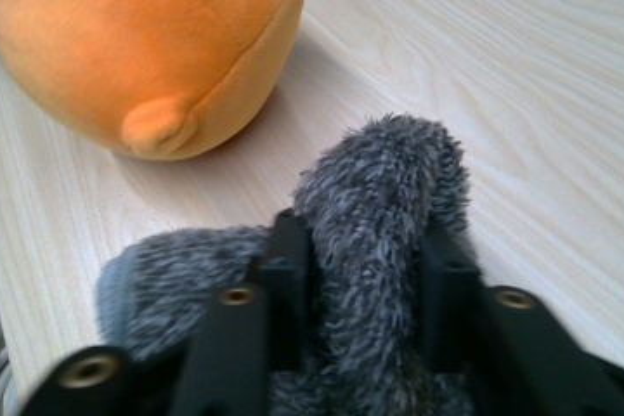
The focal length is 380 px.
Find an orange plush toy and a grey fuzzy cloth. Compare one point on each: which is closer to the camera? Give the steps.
Orange plush toy: at (151, 71), depth ~ 14.9 cm
Grey fuzzy cloth: at (387, 179), depth ~ 8.5 cm
Comparison: 8.5 < 14.9
Answer: grey fuzzy cloth
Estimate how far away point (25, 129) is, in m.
0.227
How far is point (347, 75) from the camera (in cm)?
22.1
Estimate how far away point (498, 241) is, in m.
0.164
